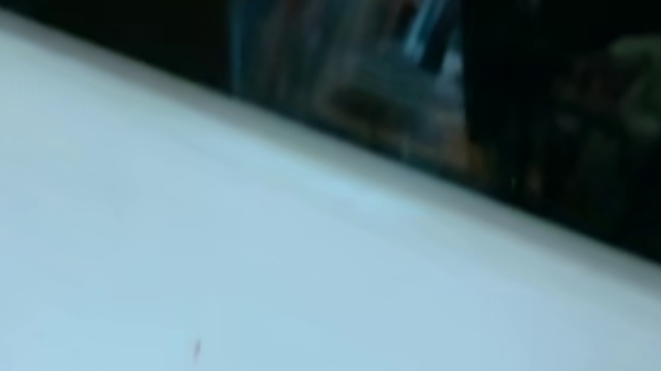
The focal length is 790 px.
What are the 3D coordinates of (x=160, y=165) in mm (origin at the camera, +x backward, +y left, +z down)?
(-661, 147, -18)

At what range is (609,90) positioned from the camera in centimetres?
62.4

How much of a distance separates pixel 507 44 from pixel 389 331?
0.805 ft

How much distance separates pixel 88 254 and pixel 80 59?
176 mm

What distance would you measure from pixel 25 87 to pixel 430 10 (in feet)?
1.17

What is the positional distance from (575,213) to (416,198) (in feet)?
0.42

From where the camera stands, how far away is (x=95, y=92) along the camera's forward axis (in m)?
0.66

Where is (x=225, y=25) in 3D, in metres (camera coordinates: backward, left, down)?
(-0.671, 0.092, -0.138)

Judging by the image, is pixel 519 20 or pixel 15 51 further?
pixel 15 51

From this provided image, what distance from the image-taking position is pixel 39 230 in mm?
699

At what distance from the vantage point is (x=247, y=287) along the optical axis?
0.66 meters

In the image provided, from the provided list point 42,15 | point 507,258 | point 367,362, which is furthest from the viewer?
point 42,15

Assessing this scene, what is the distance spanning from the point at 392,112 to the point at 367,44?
5.9 centimetres

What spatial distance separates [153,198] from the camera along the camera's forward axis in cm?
66.8

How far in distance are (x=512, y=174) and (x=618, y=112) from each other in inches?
3.60

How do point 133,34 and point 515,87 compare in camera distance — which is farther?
point 133,34

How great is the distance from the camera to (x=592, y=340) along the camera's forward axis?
60.5 centimetres

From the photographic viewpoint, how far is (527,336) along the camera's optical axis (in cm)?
61.5

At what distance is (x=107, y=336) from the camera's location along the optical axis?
0.70 m

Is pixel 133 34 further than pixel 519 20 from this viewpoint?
Yes

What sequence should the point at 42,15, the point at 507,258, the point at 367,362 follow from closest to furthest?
the point at 507,258 → the point at 367,362 → the point at 42,15

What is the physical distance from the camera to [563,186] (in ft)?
2.12

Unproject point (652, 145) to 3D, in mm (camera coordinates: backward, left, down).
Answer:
(-627, -243, -30)
